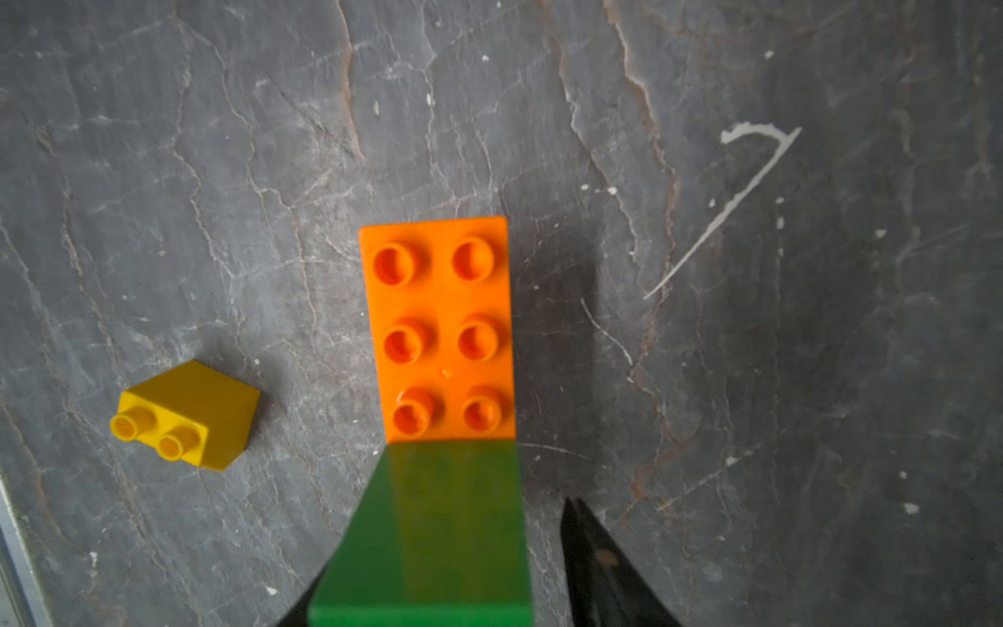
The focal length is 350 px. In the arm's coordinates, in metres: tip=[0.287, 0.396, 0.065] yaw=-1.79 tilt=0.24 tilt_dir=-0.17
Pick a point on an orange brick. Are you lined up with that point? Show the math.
Orange brick: pixel (440, 331)
Going straight down, the gripper lands at: (487, 418)
Error right in the picture ≈ -0.011 m
Error up in the picture ≈ 0.050 m
Picture right, in the arm's axes = (cos(yaw), sin(yaw)) = (cos(-1.79), sin(-1.79)) = (-0.217, -0.976)
Picture up, in the arm's axes = (-sin(yaw), cos(yaw)) = (0.976, -0.217)
Move = error right * picture right + error up * picture up = -0.011 * (-0.217, -0.976) + 0.050 * (0.976, -0.217) = (0.051, 0.000) m
Target = tip + move = (0.287, 0.396) + (0.051, 0.000) = (0.338, 0.396) m
Length of the move = sqrt(0.051^2 + 0.000^2) = 0.051 m
Lined up (within 0.02 m)? 0.051 >= 0.02, so no
